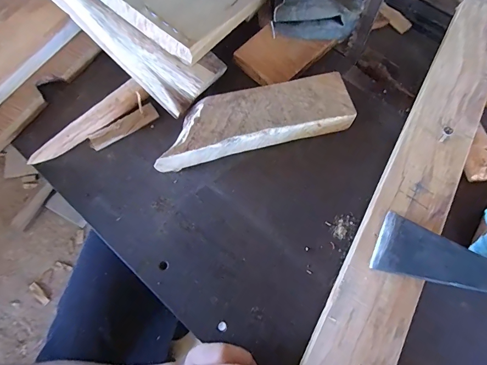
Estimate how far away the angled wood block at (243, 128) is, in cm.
33.9
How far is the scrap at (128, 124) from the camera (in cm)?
34.0
